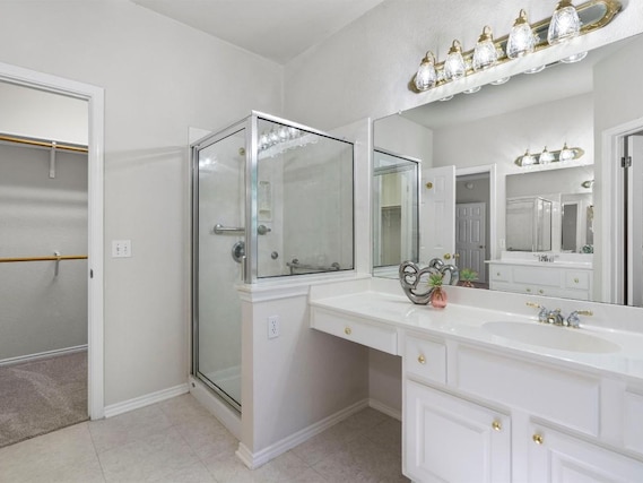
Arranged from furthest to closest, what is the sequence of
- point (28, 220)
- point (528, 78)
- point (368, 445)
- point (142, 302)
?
point (28, 220) → point (142, 302) → point (368, 445) → point (528, 78)

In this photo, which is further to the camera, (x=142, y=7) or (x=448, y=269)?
(x=142, y=7)

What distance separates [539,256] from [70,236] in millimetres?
3740

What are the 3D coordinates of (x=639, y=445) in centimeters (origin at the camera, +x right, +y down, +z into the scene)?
(83, 54, 90)

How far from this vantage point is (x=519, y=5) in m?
1.57

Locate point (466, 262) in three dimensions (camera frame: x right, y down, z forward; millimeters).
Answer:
(767, 115, 1787)

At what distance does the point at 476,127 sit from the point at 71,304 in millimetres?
3680

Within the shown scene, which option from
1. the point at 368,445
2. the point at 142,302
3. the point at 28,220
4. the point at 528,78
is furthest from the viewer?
the point at 28,220

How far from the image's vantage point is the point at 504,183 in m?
1.68

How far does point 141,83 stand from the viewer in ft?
7.16

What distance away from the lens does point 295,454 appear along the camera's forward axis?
69.4 inches

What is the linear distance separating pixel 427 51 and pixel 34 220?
11.4 ft

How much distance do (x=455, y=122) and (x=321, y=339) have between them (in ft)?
4.75

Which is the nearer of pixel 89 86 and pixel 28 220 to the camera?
pixel 89 86

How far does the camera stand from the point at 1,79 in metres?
1.72

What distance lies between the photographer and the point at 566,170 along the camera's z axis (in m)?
1.50

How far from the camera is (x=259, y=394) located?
1682mm

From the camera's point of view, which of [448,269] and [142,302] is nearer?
[448,269]

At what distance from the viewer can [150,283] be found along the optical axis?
7.36ft

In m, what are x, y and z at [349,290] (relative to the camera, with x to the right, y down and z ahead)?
(0.18, 0.31, 2.10)

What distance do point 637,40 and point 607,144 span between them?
38cm

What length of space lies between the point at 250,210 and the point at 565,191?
1490mm

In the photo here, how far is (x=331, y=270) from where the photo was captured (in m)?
2.17
